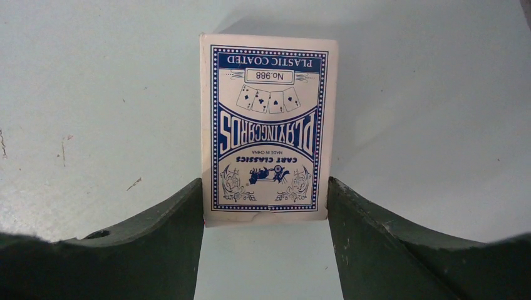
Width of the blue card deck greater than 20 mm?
yes
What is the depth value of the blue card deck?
In this image, the depth of the blue card deck is roughly 106 mm.
